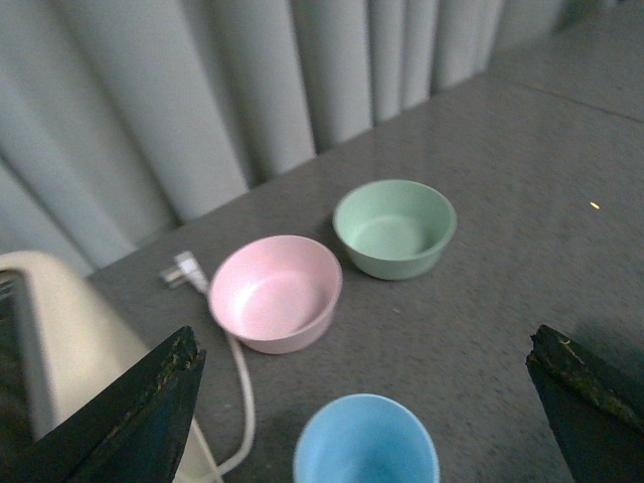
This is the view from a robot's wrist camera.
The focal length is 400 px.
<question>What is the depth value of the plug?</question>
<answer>about 41.3 centimetres</answer>
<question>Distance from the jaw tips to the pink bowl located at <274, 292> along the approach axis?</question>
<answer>about 25.1 centimetres</answer>
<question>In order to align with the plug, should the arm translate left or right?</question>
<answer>left</answer>
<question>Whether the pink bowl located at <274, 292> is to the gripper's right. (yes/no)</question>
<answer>no</answer>
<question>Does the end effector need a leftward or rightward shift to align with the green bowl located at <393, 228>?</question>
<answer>right</answer>
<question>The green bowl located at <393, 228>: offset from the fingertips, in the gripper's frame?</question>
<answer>right by 7.2 centimetres, down by 13.8 centimetres, forward by 32.3 centimetres</answer>
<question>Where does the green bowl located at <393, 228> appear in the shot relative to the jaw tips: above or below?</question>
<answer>above</answer>
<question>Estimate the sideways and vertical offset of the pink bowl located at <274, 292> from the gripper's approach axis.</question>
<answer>left by 5.6 centimetres, down by 17.3 centimetres</answer>
